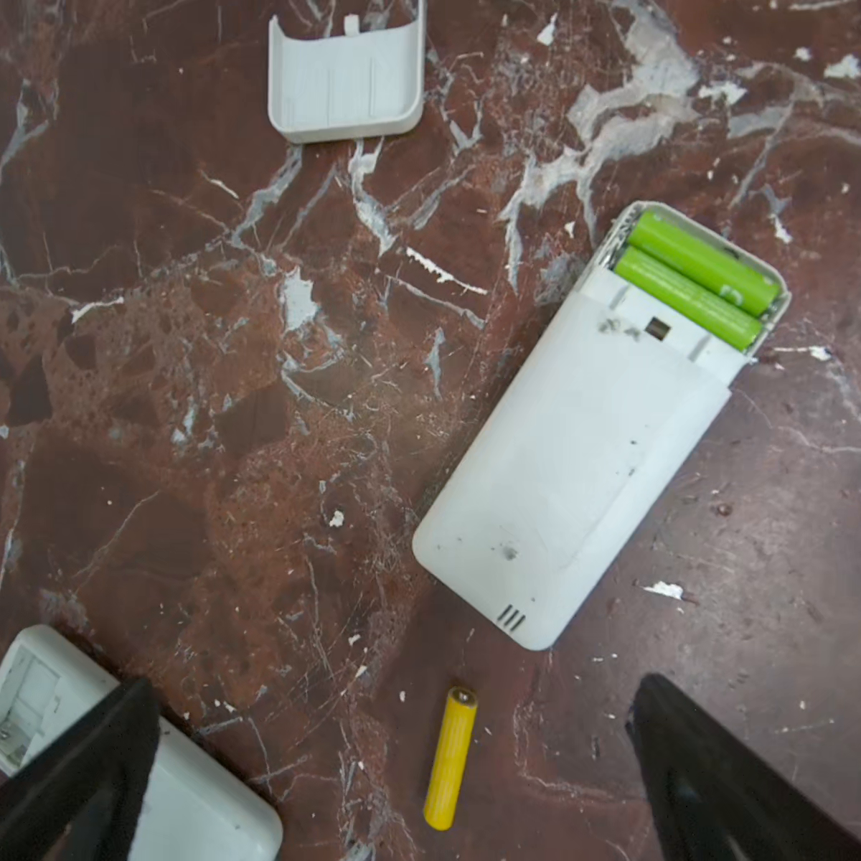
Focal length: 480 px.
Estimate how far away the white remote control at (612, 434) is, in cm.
13.6
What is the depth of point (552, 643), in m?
0.151
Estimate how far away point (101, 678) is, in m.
0.196
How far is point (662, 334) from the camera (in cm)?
14.3
